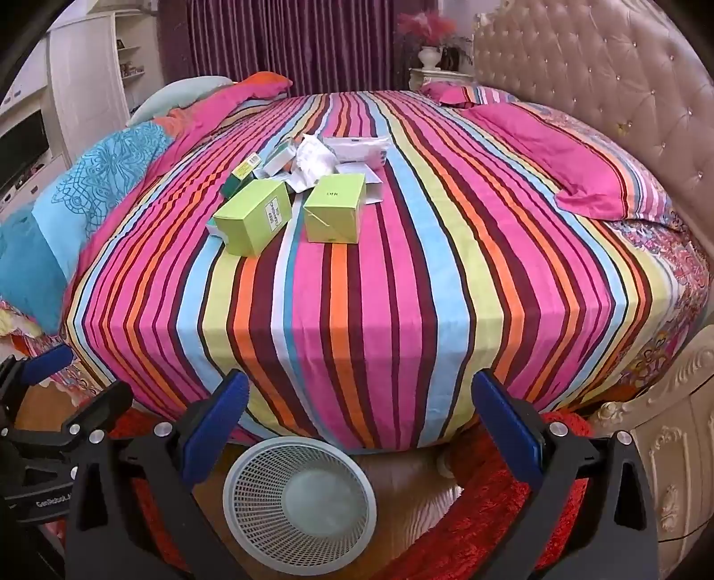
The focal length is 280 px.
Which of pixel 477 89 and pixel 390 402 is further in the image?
pixel 477 89

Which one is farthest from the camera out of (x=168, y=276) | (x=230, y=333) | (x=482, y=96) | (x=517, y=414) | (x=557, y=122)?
(x=482, y=96)

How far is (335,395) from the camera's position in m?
0.287

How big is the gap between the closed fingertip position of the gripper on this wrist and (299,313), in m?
0.134

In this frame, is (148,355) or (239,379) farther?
(148,355)

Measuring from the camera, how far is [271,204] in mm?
288

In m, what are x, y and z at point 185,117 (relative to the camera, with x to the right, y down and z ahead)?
(-0.587, -0.590, 0.626)

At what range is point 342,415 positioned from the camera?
31.6cm

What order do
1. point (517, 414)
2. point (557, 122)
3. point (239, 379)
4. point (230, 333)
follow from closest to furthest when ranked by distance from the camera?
point (517, 414) < point (239, 379) < point (230, 333) < point (557, 122)

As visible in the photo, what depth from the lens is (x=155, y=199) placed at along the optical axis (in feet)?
1.477

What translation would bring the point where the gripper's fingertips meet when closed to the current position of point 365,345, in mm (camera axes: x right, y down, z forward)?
(2, 10, 115)

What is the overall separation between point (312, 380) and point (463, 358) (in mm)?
154

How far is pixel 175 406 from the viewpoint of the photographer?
1.074ft

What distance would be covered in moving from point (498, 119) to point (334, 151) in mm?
639

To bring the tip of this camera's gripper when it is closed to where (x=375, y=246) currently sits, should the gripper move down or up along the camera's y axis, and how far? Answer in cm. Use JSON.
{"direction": "up", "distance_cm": 8.7}

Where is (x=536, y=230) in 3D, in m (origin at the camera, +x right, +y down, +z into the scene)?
(0.236, -0.086, 0.308)

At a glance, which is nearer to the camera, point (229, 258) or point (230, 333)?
point (230, 333)

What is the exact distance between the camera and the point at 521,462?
0.062 m

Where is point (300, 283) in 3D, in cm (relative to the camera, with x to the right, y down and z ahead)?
(-6.0, -1.0, 26.5)

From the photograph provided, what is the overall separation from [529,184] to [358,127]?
0.449m

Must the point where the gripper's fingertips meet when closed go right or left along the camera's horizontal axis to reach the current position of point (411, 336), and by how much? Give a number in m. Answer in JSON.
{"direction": "right", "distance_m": 0.044}

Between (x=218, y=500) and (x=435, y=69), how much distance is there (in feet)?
8.308

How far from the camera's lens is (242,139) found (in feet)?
2.103

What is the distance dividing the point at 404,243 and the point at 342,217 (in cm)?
7.3

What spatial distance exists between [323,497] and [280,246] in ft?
1.797

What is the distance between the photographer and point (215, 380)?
277 mm

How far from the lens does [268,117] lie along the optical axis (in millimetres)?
858
